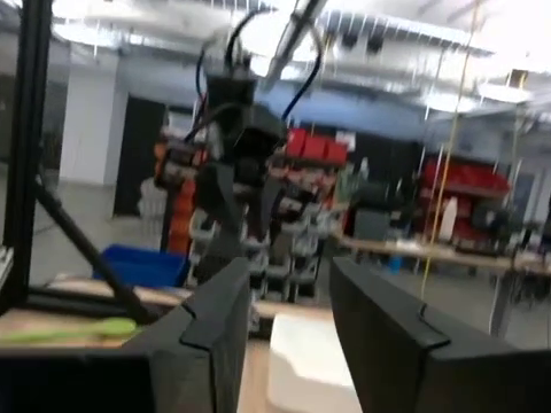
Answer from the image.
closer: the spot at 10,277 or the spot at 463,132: the spot at 10,277
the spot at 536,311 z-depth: 13.0 ft
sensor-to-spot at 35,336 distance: 1.8 ft
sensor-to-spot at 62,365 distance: 0.1 ft
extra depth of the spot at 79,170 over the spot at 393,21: 3.1 ft
